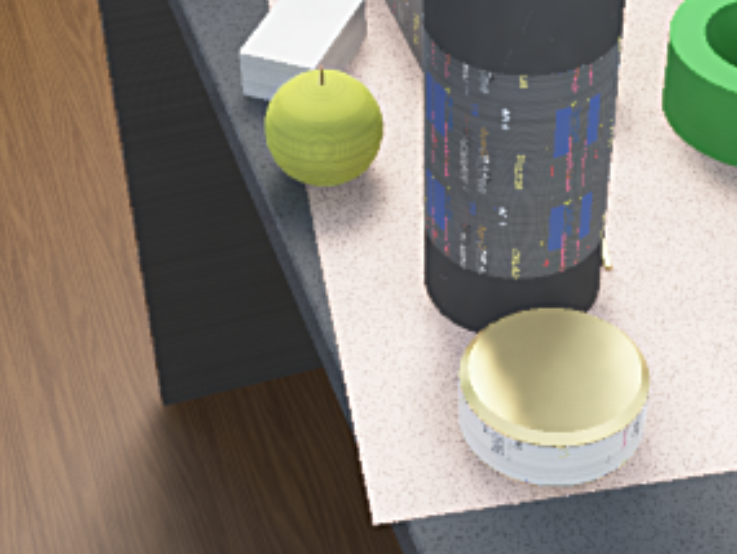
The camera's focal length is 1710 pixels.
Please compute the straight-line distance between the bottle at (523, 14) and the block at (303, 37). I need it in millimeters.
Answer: ~283 millimetres
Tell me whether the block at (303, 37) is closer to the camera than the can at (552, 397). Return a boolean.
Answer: False
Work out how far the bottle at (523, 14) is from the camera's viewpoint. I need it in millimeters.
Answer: ~689 millimetres
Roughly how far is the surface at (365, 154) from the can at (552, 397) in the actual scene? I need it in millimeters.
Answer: ~197 millimetres
